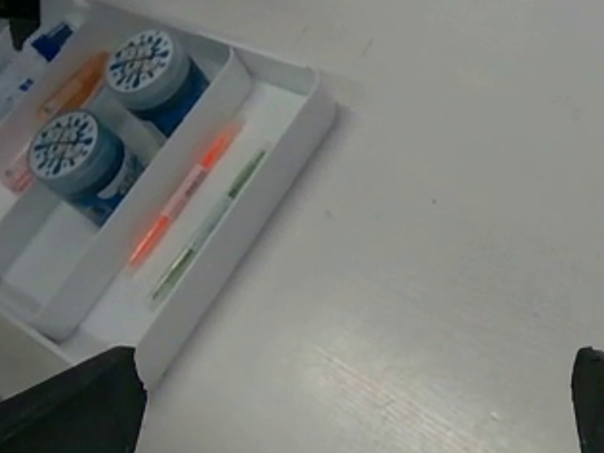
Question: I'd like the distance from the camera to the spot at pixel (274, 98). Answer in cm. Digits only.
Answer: 60.9

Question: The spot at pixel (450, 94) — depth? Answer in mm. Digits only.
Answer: 549

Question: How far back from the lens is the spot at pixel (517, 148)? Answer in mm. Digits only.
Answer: 505

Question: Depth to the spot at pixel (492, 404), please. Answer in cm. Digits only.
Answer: 42.8

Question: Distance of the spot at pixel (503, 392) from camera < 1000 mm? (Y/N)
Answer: Y

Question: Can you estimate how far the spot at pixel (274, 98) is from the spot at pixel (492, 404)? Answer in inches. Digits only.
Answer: 12.0

